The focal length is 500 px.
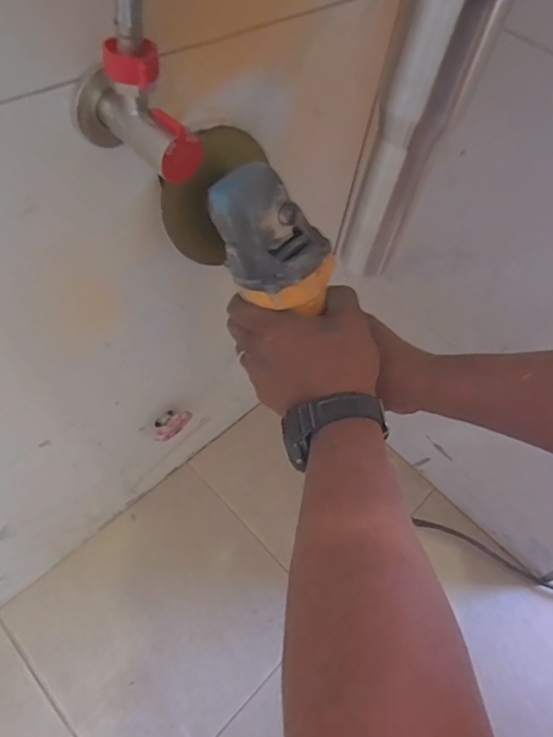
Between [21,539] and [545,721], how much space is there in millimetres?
667

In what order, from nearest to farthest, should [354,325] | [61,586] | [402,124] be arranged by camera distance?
[402,124] < [354,325] < [61,586]

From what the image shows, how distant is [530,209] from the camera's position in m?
0.455

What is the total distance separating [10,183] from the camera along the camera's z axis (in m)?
0.283

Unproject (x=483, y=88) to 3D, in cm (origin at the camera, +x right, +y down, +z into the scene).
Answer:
(17.5, -23.6, 42.1)

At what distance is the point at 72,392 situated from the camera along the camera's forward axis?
0.450 meters

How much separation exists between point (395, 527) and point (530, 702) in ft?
1.817

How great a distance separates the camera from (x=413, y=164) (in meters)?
0.235

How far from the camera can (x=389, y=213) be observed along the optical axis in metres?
0.261

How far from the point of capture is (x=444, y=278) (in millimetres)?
555

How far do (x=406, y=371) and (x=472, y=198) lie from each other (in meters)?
0.209

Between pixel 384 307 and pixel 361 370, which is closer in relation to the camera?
pixel 361 370

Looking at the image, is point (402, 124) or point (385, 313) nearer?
point (402, 124)

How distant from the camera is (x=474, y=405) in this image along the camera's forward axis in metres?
0.376

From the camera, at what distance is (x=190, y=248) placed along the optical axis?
0.385 metres

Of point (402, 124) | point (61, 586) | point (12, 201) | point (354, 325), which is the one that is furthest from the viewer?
point (61, 586)

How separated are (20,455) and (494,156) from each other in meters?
0.505

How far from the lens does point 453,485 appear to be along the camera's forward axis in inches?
28.93

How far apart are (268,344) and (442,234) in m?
0.274

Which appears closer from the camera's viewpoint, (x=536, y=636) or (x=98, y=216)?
(x=98, y=216)

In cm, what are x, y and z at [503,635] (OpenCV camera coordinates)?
(30.4, 35.7, 66.9)

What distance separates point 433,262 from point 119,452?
1.374ft

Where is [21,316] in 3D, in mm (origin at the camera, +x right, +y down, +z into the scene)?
(-176, -36, 344)
